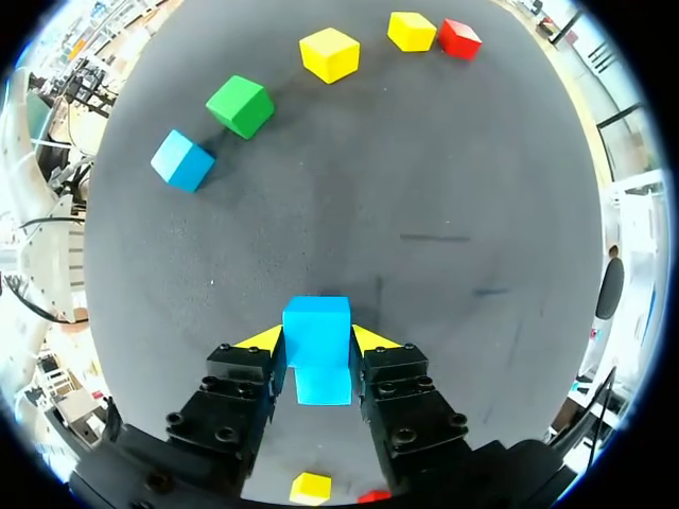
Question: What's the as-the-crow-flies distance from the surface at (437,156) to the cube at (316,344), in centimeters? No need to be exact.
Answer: About 14 cm.

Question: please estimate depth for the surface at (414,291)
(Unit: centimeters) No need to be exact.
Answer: About 13 cm.

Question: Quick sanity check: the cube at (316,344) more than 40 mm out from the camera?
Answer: Yep.

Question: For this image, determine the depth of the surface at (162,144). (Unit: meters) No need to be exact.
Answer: About 0.11 m.

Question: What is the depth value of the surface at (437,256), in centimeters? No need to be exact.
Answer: About 13 cm.

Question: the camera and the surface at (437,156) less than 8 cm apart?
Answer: Nope.

